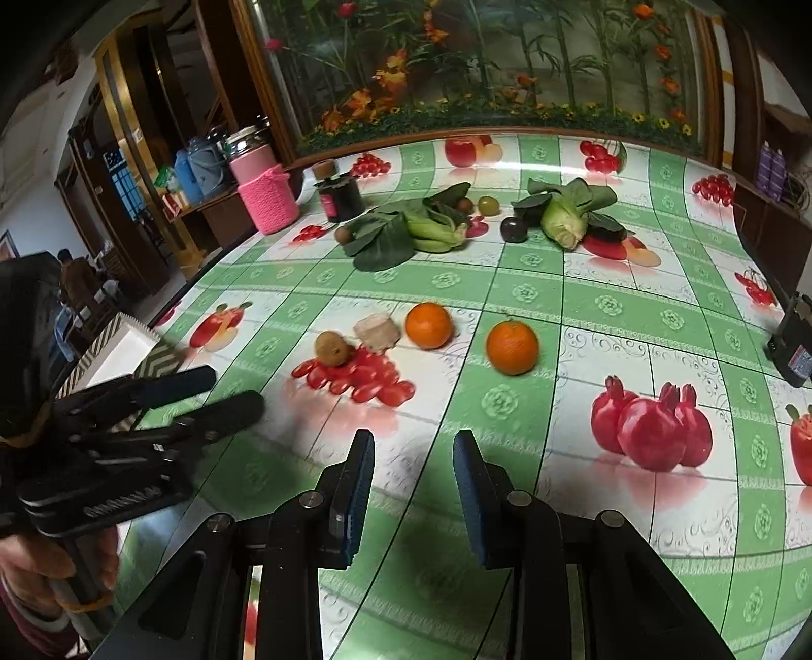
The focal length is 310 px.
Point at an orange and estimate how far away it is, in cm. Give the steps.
Pixel: (511, 347)
Edges: (504, 322), (521, 373)
Size in the image = √((521 - 504)² + (373 - 322)²) = 54 px
Actual size ≈ 3.0 cm
Distance = focal length · actual size / size in the image = 310 · 3.0 / 54 = 17.2 cm
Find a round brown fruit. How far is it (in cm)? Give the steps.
Pixel: (334, 351)
Edges: (318, 335), (343, 364)
Size in the image = √((343 - 318)² + (364 - 335)²) = 38 px
Actual size ≈ 2.7 cm
Distance = focal length · actual size / size in the image = 310 · 2.7 / 38 = 22.0 cm
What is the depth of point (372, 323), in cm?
20.7
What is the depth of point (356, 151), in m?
1.03
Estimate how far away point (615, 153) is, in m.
0.29
